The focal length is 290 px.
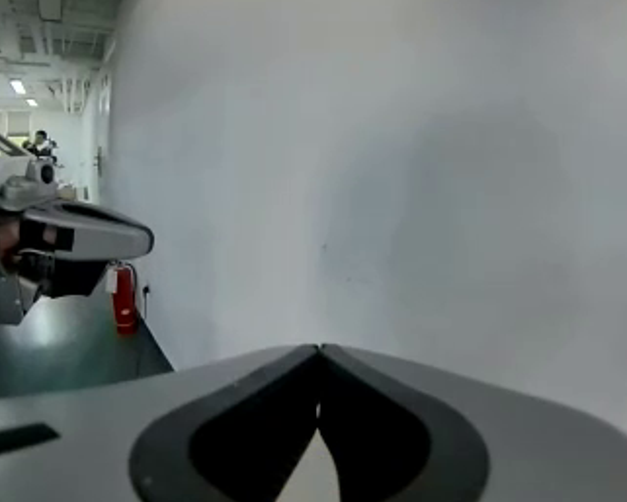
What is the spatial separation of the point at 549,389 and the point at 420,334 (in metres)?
0.167

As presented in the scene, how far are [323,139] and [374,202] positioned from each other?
13.4cm

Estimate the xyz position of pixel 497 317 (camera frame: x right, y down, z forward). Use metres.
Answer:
(0.202, 0.079, 0.298)

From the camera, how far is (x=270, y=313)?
0.619 metres

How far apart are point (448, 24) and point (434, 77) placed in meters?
0.066

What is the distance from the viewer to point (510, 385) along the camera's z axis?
29.6cm

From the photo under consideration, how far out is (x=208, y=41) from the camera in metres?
0.665

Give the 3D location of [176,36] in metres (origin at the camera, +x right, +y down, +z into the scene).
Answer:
(-0.504, -0.753, 0.833)

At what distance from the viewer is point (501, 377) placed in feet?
0.997

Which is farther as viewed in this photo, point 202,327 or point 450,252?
point 202,327

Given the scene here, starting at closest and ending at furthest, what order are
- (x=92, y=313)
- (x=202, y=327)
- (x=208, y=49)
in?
(x=208, y=49) → (x=202, y=327) → (x=92, y=313)

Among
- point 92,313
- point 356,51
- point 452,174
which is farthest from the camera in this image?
point 92,313

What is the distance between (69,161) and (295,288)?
189.83 inches

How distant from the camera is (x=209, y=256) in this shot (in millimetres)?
800

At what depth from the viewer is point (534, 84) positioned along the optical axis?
8.59 inches

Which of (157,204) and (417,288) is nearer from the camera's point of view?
(417,288)

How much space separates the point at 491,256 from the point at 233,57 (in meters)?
0.662

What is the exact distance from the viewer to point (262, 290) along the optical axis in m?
0.626

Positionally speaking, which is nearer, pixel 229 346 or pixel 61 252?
pixel 61 252

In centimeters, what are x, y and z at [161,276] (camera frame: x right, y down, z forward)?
(-65.6, 12.3, 121.3)

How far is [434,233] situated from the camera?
1.102 ft

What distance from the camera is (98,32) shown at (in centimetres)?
212.3

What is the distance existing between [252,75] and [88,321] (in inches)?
79.48
